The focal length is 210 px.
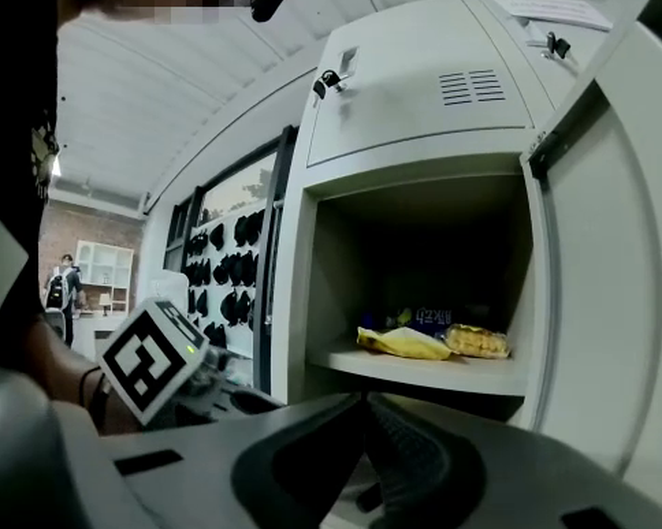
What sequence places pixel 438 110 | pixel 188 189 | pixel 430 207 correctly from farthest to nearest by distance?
pixel 188 189
pixel 430 207
pixel 438 110

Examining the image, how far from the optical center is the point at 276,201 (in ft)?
4.72

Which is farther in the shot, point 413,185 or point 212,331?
point 212,331

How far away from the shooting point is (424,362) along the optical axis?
0.715 ft

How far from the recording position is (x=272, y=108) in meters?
1.43

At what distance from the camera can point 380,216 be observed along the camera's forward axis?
335 millimetres

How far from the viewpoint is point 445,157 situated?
0.565 ft

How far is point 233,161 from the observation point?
206.8 centimetres

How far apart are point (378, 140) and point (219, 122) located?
223.0 cm

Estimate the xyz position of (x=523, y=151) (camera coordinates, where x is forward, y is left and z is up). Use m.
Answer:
(0.130, -0.167, 0.110)

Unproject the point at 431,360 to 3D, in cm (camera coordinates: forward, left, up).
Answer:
(22.7, -12.7, -12.2)

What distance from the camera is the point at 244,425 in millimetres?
64

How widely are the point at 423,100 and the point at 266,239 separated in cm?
131.2

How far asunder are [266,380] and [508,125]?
159.7 cm

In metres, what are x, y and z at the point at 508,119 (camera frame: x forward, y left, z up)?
(0.140, -0.165, 0.151)

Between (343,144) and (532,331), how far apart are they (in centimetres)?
31.2

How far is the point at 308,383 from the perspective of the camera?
25.4 centimetres

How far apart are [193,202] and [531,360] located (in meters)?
3.21

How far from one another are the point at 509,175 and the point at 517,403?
0.26m

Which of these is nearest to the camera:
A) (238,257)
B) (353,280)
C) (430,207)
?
(430,207)

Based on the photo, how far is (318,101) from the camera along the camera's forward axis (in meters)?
0.30

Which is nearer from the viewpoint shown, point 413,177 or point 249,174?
point 413,177

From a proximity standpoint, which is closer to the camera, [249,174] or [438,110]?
[438,110]
